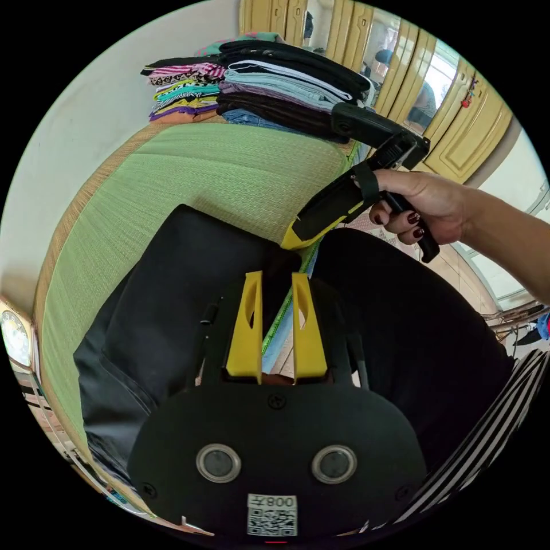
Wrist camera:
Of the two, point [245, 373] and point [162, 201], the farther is point [162, 201].
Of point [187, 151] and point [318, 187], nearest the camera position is point [318, 187].
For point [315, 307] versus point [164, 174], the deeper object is point [164, 174].
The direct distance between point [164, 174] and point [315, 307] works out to 40.6 centimeters.
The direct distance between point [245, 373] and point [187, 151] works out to 47.1 centimeters.
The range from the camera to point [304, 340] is 7.5 centimeters.
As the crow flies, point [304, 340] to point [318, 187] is 23.6 centimeters.
